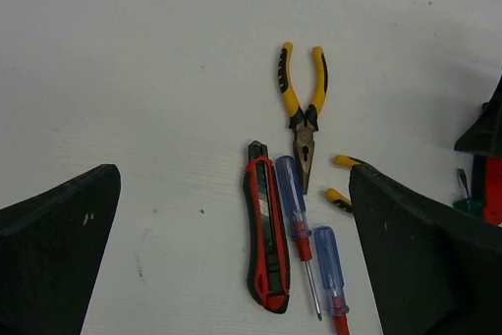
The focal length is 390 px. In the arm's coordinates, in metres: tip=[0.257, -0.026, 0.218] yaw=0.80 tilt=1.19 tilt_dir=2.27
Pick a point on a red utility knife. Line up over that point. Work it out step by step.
Red utility knife: at (268, 271)
Where the gripper would land: (182, 215)
Gap right in the image ≈ 0.078 m
Gap up in the image ≈ -0.050 m
Image right, in the arm's axes = (cos(yaw), sin(yaw)) = (cos(0.80), sin(0.80)) = (0.697, 0.717)
Image up, in the arm's axes = (-sin(yaw), cos(yaw)) = (-0.717, 0.697)
Move = gap right × image right + gap up × image up = 0.078 × (0.697, 0.717) + (-0.050) × (-0.717, 0.697) = (0.090, 0.021) m
Goal = tip + move = (0.257, -0.026) + (0.090, 0.021) = (0.347, -0.005) m
Distance to move = √(0.090² + 0.021²) = 0.092 m
Already lined up (within 0.02 m)? 0.092 ≥ 0.02, so no
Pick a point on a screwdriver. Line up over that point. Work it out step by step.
Screwdriver: at (288, 176)
Where the gripper would land: (182, 215)
Gap right in the image ≈ 0.100 m
Gap up in the image ≈ 0.038 m
Image right, in the arm's axes = (cos(yaw), sin(yaw)) = (cos(0.80), sin(0.80)) = (0.697, 0.717)
Image up, in the arm's axes = (-sin(yaw), cos(yaw)) = (-0.717, 0.697)
Move = gap right × image right + gap up × image up = 0.100 × (0.697, 0.717) + 0.038 × (-0.717, 0.697) = (0.042, 0.098) m
Goal = tip + move = (0.257, -0.026) + (0.042, 0.098) = (0.299, 0.072) m
Distance to move = √(0.042² + 0.098²) = 0.107 m
Already lined up (within 0.02 m)? 0.107 ≥ 0.02, so no
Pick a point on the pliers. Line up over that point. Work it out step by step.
Pliers: at (303, 122)
Where the gripper would land: (182, 215)
Gap right in the image ≈ 0.119 m
Gap up in the image ≈ 0.096 m
Image right, in the arm's axes = (cos(yaw), sin(yaw)) = (cos(0.80), sin(0.80)) = (0.697, 0.717)
Image up, in the arm's axes = (-sin(yaw), cos(yaw)) = (-0.717, 0.697)
Move = gap right × image right + gap up × image up = 0.119 × (0.697, 0.717) + 0.096 × (-0.717, 0.697) = (0.014, 0.152) m
Goal = tip + move = (0.257, -0.026) + (0.014, 0.152) = (0.271, 0.126) m
Distance to move = √(0.014² + 0.152²) = 0.153 m
Already lined up (within 0.02 m)? 0.153 ≥ 0.02, so no
